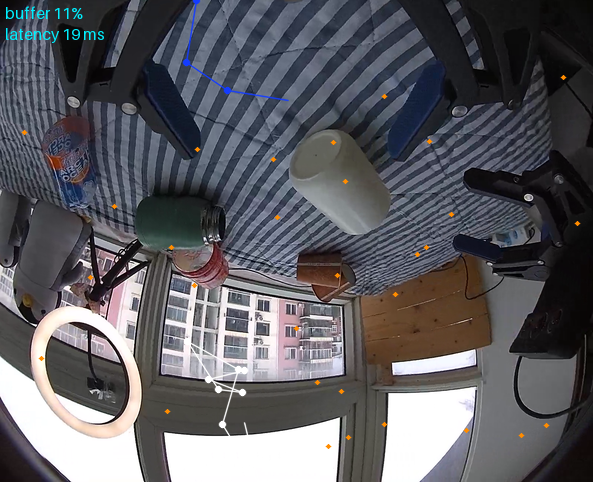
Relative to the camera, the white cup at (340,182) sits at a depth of 18.7 cm.
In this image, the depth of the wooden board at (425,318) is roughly 58.2 cm.
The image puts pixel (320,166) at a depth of 18.3 cm.
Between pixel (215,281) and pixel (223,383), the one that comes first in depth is pixel (215,281).
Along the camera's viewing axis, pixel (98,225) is 39.6 cm out.
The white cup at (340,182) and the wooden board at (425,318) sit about 62.8 cm from each other.
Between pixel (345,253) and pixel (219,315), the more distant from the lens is pixel (219,315).
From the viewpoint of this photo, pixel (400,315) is 66.0 cm away.
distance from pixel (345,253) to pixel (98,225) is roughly 58.0 cm
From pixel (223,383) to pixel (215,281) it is 32.9 cm.
